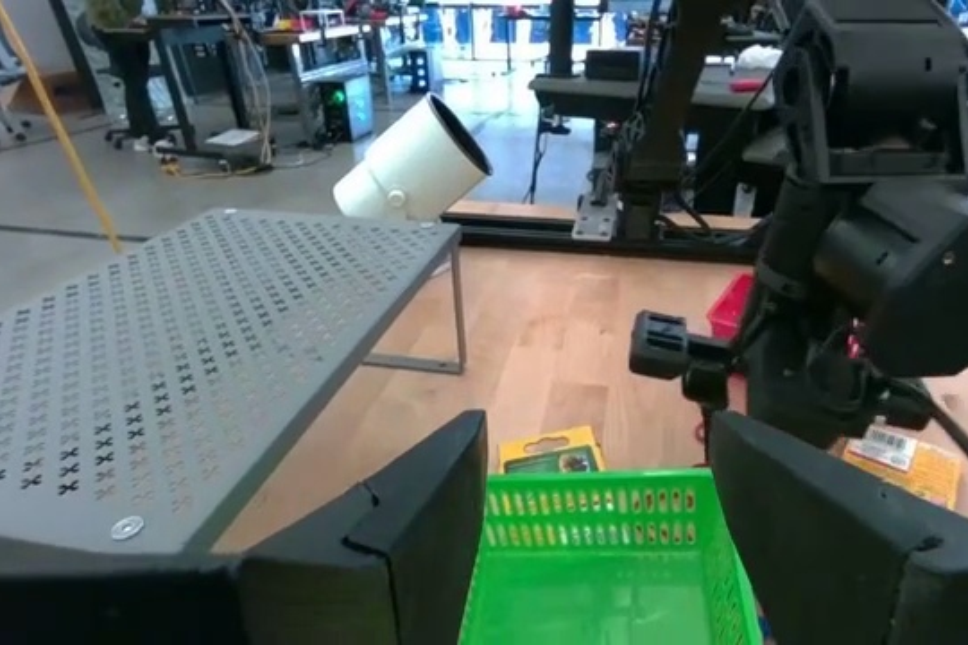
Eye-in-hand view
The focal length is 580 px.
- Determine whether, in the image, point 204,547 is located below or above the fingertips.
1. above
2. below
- 2. below
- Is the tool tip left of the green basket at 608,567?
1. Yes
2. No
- 1. Yes
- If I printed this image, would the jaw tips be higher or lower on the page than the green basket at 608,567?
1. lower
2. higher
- 2. higher
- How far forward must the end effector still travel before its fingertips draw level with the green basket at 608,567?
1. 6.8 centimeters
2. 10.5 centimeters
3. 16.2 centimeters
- 3. 16.2 centimeters
